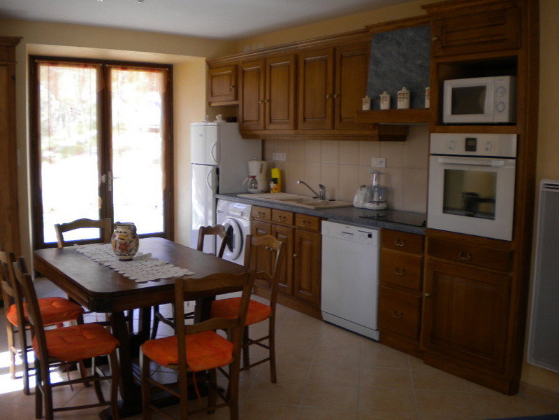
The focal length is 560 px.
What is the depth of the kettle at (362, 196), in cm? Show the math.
Edges: (363, 184), (359, 208)
Actual size: about 19.2 cm
Size in pixels = sqrt((363 - 359)^2 + (208 - 184)^2) = 24 px
Depth = focal length * actual size / size in pixels = 560 * 19.2 / 24 = 448.0 cm
